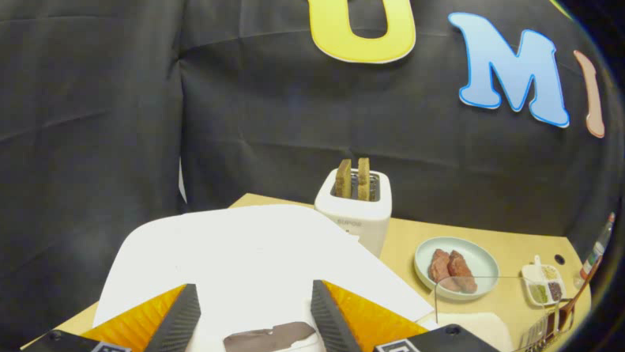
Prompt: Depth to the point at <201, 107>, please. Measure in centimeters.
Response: 81.7

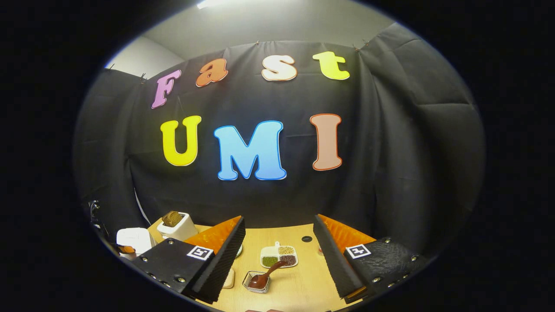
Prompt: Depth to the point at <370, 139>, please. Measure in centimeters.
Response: 57.6

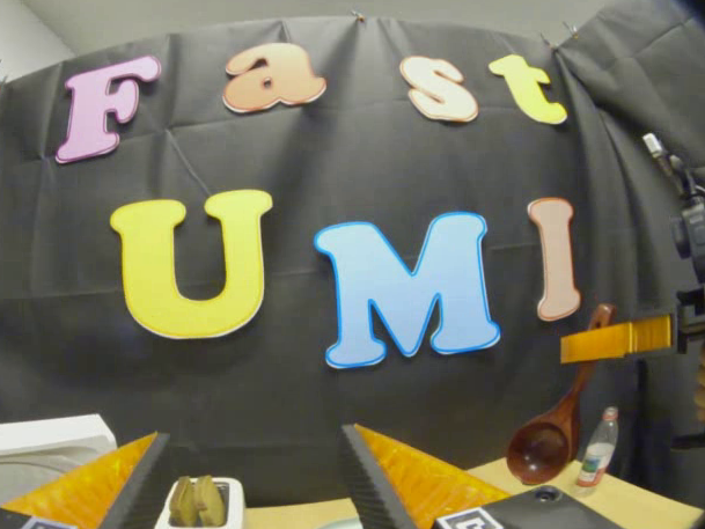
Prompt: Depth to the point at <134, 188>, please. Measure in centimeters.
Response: 70.1

